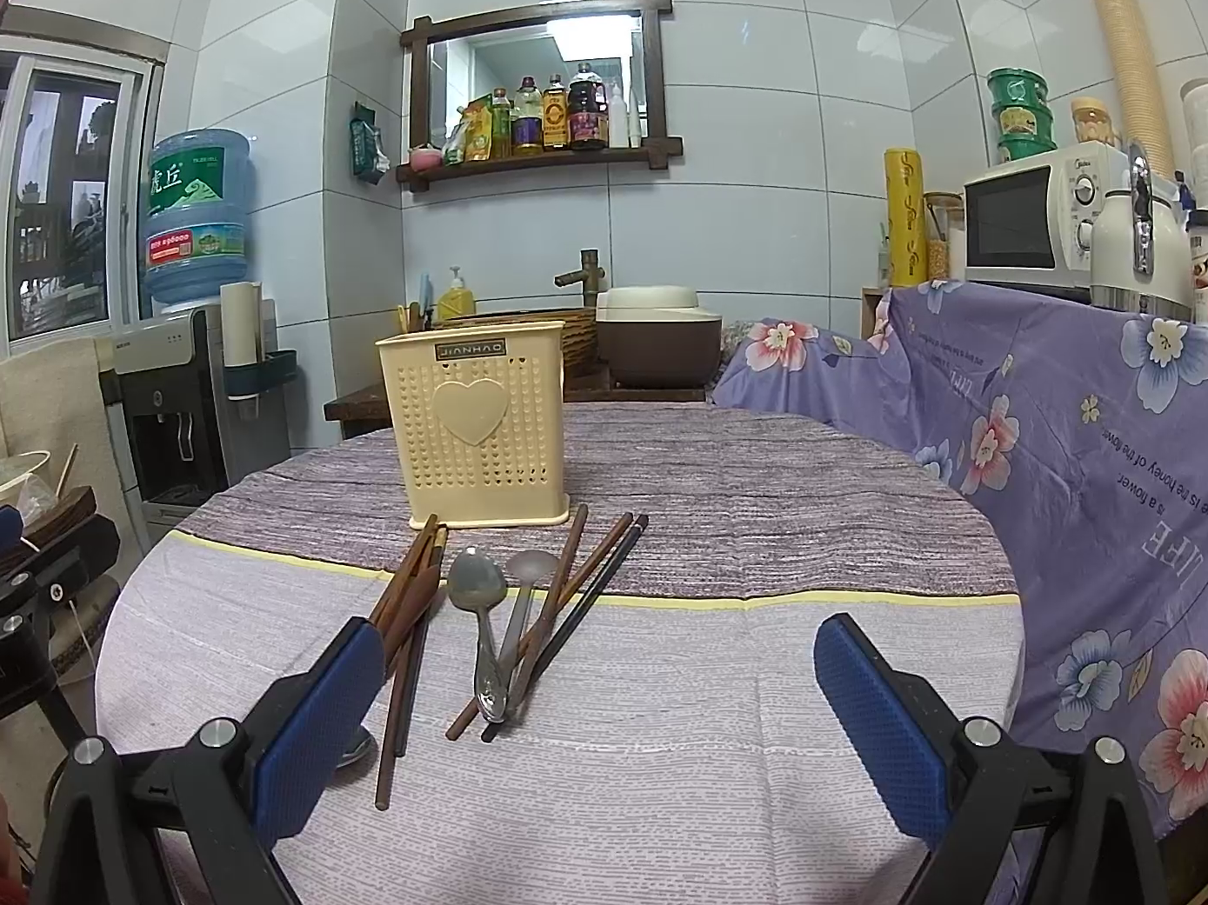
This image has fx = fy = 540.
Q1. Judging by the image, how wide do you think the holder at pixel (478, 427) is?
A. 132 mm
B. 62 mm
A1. A.

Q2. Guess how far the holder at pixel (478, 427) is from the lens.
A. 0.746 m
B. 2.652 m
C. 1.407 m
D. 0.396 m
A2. D.

